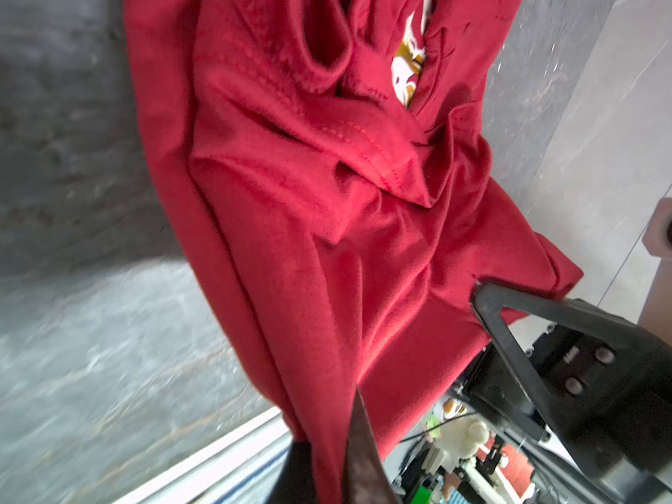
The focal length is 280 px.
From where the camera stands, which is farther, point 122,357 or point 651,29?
point 651,29

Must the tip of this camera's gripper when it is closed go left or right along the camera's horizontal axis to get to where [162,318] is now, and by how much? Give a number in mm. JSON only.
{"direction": "left", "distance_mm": 70}

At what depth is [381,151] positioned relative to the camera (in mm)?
124

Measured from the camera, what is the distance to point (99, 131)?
79mm

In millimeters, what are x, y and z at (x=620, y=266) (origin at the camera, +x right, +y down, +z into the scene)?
(520, 25, 521)

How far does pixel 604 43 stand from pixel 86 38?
2.438 feet

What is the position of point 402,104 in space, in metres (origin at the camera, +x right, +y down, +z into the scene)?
(0.038, -0.078, 0.157)

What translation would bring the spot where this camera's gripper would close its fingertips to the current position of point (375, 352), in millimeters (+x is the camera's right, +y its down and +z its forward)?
(21, -2, 44)

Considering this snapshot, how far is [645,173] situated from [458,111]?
53.6 cm

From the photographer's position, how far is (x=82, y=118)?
0.249 feet

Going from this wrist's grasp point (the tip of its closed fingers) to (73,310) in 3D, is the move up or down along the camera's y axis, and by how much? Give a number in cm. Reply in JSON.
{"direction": "up", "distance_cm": 2.9}

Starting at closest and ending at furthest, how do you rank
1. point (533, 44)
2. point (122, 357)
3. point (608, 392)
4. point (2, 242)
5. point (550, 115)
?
point (2, 242) < point (122, 357) < point (608, 392) < point (533, 44) < point (550, 115)

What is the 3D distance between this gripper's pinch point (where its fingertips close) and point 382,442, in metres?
0.055

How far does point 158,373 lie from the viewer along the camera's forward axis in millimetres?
127

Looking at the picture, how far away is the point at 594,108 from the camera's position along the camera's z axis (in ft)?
1.679

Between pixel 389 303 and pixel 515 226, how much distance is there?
9.0cm

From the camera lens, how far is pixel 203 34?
0.077 meters

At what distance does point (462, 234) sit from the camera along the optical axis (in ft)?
0.562

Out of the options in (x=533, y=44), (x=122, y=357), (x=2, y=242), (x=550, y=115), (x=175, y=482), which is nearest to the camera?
(x=2, y=242)

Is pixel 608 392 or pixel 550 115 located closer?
pixel 608 392

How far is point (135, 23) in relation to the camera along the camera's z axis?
73mm

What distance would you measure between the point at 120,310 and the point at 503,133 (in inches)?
14.69

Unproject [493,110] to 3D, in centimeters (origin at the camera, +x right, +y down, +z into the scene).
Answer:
(15.2, -12.9, 27.0)

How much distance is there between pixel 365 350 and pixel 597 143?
2.135 feet

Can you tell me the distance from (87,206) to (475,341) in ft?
0.616

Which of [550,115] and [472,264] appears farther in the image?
[550,115]

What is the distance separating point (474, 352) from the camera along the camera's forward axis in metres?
0.166
